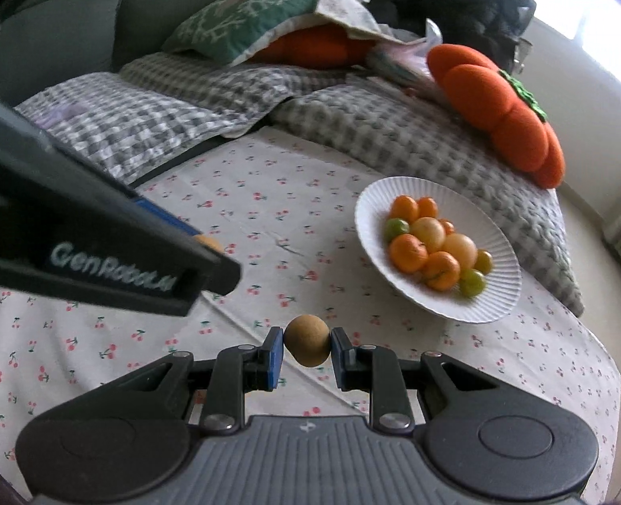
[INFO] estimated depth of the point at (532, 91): 1.443 m
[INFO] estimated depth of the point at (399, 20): 0.826 m
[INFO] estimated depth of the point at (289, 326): 0.142 m
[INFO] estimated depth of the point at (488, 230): 0.340 m
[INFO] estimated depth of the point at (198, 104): 0.456 m
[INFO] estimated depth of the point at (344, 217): 0.359 m
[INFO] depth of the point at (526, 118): 0.369 m
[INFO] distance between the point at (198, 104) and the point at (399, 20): 0.894 m
